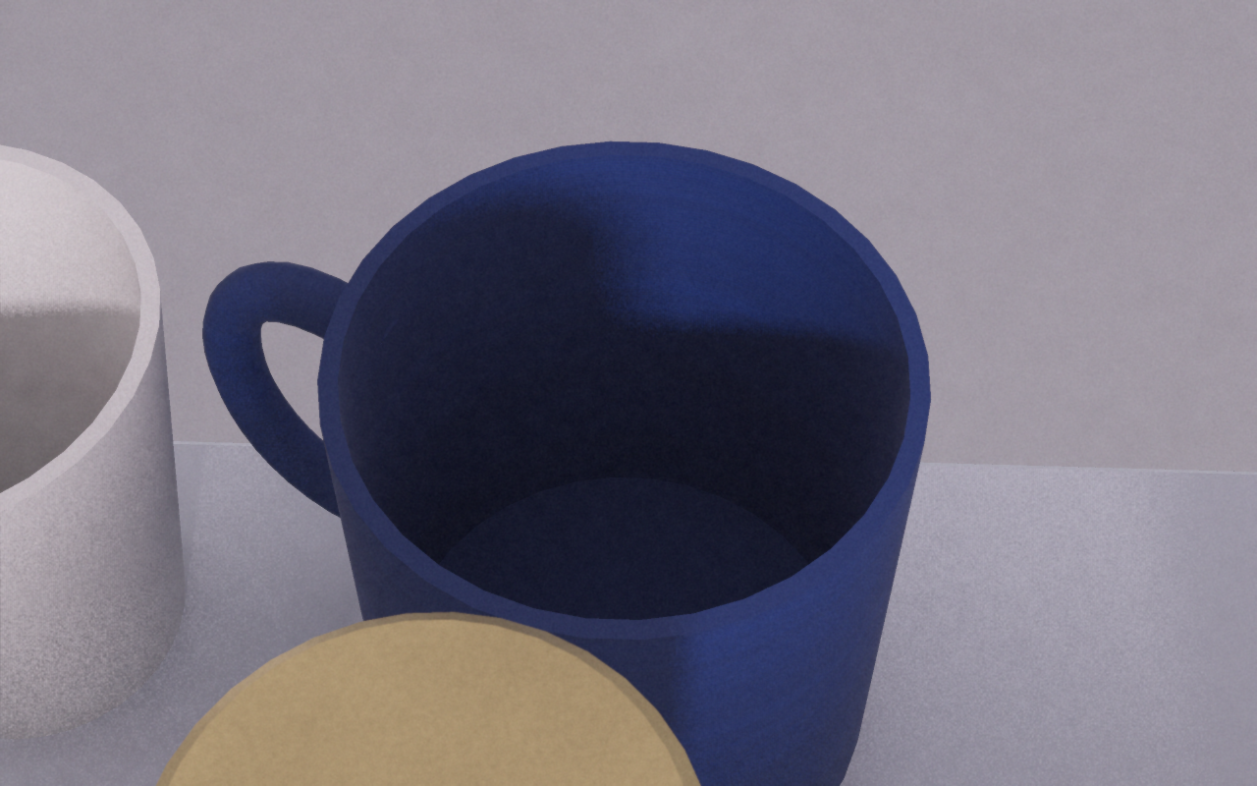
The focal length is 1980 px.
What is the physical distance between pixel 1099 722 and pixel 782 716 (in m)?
0.093

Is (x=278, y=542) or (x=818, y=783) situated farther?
(x=278, y=542)

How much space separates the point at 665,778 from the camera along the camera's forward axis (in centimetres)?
19.9

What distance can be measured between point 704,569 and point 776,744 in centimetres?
7.7

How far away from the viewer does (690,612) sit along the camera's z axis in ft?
1.231

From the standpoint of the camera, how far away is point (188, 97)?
1396 mm

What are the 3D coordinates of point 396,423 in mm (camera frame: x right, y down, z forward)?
(-39, 5, 333)

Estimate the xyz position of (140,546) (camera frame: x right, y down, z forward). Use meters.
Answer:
(-0.082, 0.026, 0.334)

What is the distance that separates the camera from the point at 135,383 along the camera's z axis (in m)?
0.302

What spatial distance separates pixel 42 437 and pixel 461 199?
117 mm

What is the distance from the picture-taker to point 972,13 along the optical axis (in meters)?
1.447

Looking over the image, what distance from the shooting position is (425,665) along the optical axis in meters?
0.206

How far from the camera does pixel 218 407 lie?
48.90 inches

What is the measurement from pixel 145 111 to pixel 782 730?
3.837ft

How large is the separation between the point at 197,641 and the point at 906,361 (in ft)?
0.514

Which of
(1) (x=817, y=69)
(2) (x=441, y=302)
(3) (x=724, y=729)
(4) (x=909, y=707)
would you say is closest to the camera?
(3) (x=724, y=729)

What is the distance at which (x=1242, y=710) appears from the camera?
36.8 centimetres

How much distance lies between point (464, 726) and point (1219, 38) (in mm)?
1340

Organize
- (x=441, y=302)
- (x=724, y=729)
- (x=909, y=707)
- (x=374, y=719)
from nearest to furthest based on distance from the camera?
(x=374, y=719), (x=724, y=729), (x=441, y=302), (x=909, y=707)

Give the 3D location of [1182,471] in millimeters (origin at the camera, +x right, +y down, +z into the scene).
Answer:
(112, 16, 400)

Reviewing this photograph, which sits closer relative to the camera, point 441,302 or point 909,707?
point 441,302

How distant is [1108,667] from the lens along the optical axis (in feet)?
1.225
